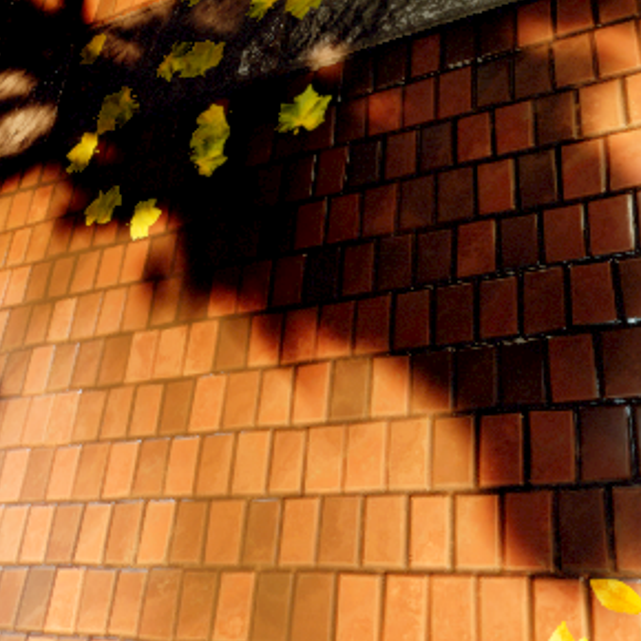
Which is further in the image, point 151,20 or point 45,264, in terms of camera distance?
point 151,20

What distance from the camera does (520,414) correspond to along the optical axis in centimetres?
175

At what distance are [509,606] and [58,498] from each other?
5.20ft

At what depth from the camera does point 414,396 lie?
76.1 inches

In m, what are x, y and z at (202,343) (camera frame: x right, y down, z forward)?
(-0.37, 0.07, 2.43)

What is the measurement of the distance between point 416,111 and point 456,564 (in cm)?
139

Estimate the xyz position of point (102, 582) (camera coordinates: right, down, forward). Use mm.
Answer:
(-635, 784, 2320)

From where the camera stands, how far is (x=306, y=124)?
247 centimetres

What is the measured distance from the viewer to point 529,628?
1.58 m

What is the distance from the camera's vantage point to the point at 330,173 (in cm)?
238

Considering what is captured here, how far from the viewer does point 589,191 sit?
184 cm

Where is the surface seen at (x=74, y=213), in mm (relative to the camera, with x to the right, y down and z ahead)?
(-993, -456, 3095)

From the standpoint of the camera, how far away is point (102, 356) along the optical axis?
268 cm

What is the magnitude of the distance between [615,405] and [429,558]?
1.93 ft

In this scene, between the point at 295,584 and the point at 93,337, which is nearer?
the point at 295,584

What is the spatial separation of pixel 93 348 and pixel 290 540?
1140 millimetres

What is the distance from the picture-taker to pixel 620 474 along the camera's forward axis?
5.16 feet

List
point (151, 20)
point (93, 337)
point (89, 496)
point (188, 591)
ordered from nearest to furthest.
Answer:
point (188, 591), point (89, 496), point (93, 337), point (151, 20)

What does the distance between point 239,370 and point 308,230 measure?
498 millimetres

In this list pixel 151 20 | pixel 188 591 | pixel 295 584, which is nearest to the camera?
pixel 295 584

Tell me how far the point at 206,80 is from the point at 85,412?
4.44ft

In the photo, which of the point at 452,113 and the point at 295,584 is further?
the point at 452,113

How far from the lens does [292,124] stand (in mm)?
2509
